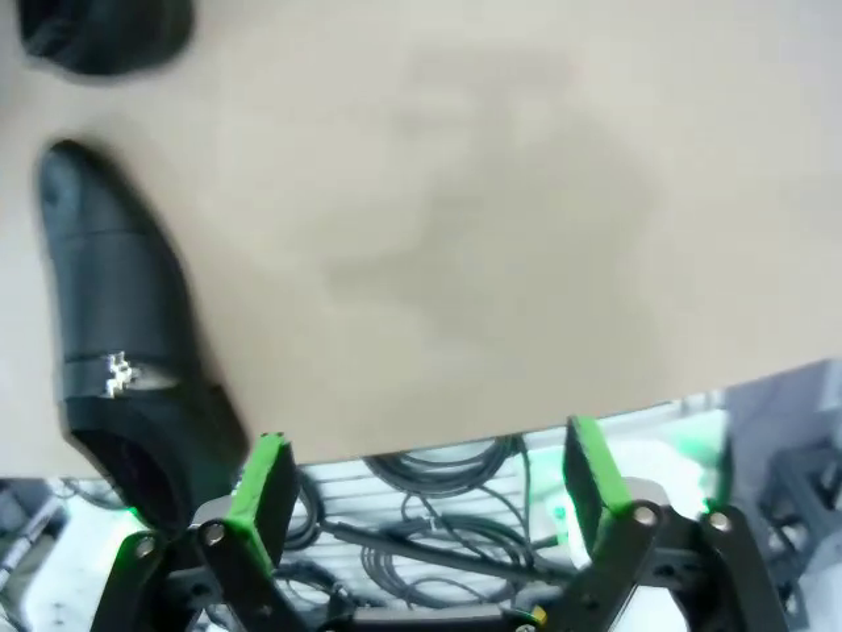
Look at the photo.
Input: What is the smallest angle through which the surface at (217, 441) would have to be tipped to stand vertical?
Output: approximately 4°
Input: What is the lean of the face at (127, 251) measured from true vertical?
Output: approximately 39°
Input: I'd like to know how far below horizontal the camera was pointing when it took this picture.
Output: approximately 64°
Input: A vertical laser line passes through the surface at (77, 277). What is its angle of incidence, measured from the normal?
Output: approximately 26°
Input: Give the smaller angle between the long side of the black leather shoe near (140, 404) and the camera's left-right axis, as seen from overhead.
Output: approximately 79°
